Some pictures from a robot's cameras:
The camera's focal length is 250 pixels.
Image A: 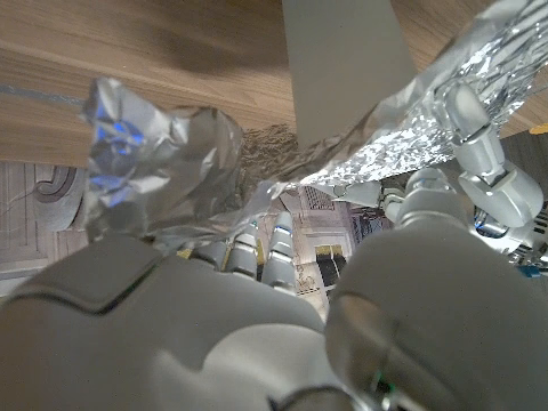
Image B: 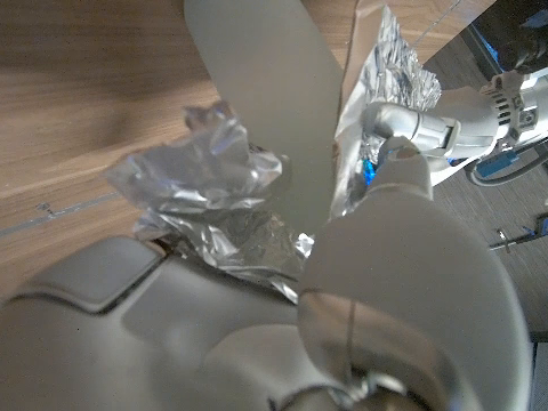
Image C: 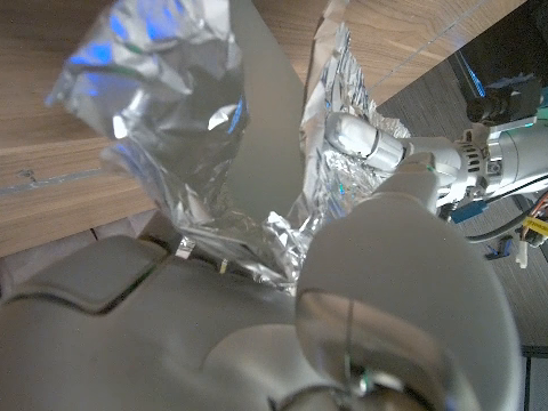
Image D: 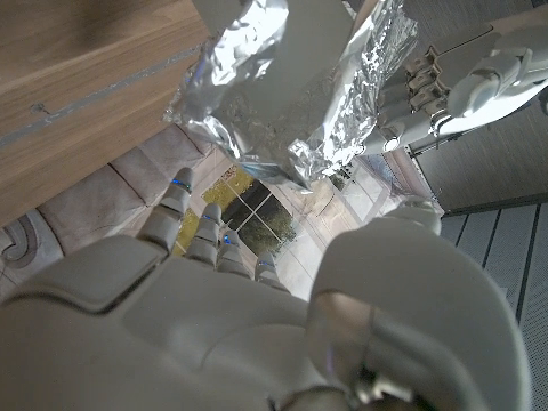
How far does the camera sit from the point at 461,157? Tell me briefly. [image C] Close to 228 mm.
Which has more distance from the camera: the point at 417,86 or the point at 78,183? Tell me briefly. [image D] The point at 78,183, by depth.
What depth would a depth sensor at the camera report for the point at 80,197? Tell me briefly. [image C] About 363 mm.
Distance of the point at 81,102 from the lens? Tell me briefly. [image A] Somewhere near 349 mm.
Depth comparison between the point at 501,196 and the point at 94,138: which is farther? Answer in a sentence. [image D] The point at 501,196 is more distant.
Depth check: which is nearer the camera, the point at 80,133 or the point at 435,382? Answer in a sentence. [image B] The nearer one is the point at 435,382.
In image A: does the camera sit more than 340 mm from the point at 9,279 Yes
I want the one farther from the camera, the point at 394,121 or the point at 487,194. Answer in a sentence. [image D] The point at 487,194, it's more distant.
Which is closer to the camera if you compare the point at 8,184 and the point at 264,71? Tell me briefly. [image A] The point at 264,71.
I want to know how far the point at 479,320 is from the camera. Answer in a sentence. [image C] It's 49 mm away.
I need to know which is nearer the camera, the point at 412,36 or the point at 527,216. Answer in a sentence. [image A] The point at 527,216 is closer to the camera.
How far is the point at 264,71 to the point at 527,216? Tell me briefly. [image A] About 301 mm apart.
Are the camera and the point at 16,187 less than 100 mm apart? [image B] No
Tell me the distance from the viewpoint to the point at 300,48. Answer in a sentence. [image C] I'd estimate 308 mm.
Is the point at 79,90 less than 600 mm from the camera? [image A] Yes
